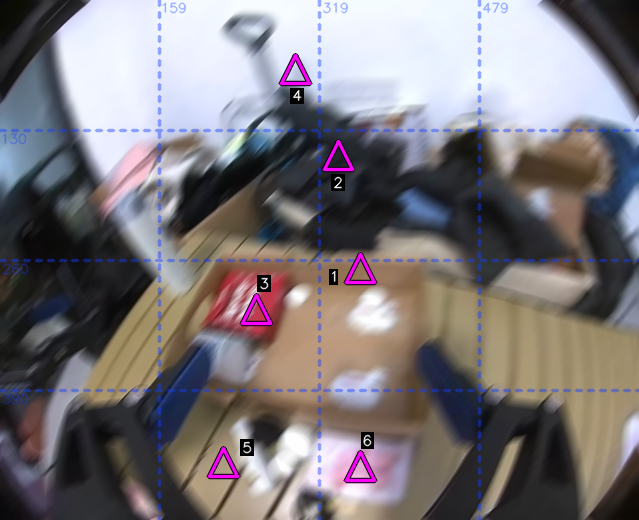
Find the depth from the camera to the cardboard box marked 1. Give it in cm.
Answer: 33.2
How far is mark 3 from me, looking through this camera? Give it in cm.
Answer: 33.7
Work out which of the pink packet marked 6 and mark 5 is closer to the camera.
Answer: pink packet marked 6
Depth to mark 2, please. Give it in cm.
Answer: 58.1
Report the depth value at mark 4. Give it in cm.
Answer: 64.4
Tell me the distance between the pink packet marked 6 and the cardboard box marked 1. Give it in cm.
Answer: 24.9
